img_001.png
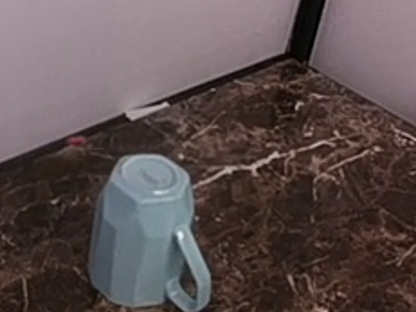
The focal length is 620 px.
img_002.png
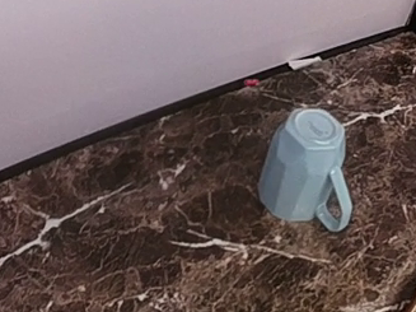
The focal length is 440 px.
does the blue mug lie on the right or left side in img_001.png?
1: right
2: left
2
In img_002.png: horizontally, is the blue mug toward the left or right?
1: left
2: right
2
